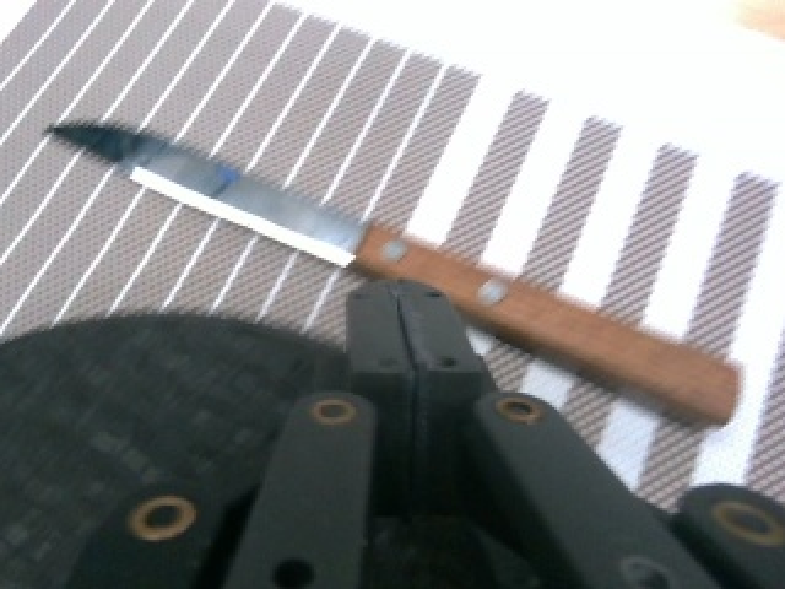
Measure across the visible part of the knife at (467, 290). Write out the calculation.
True size ≈ 19.9 cm
Edges: (64, 125), (734, 400)
Size in pixels = √((734 - 64)² + (400 - 125)²) = 724 px
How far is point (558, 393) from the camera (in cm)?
13.6
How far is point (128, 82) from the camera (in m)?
0.172
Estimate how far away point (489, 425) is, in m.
0.069
